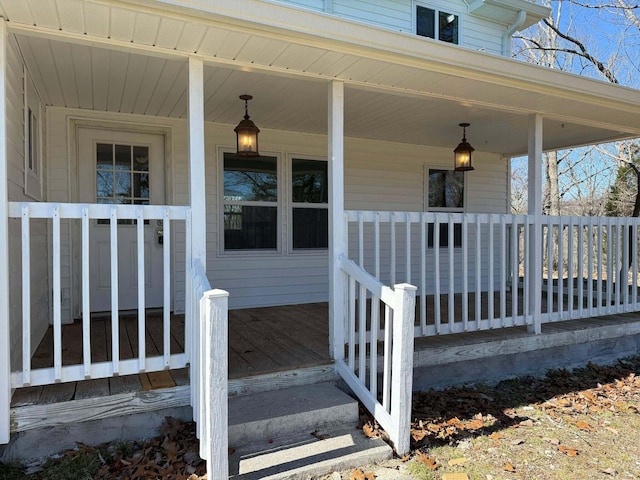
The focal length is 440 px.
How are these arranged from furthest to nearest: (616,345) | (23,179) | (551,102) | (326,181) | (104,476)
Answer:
(326,181)
(616,345)
(551,102)
(23,179)
(104,476)

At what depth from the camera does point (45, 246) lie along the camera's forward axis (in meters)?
3.85

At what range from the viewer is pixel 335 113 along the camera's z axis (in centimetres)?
316

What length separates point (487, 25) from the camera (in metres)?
7.00

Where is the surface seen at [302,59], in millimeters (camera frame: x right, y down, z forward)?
(-111, -1149, 2830)

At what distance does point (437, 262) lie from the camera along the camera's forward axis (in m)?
3.55

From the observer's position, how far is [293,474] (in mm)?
2236

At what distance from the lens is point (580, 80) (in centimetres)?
356

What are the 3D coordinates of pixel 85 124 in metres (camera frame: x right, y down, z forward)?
(-2.28, -1.12, 4.32)

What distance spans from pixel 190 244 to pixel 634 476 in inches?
110

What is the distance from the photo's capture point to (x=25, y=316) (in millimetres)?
2348

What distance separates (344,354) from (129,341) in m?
1.73

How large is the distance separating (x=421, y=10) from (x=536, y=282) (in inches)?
185

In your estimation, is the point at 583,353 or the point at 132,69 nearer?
the point at 132,69

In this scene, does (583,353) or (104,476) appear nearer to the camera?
(104,476)

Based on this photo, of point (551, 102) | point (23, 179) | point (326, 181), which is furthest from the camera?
point (326, 181)

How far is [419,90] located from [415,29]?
380cm

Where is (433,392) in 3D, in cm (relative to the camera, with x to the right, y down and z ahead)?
(87, 117, 342)

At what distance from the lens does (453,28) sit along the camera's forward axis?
270 inches

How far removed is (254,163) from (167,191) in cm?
101

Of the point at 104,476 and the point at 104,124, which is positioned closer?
the point at 104,476

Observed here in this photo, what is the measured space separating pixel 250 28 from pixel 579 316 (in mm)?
3875

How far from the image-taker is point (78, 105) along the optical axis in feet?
13.4
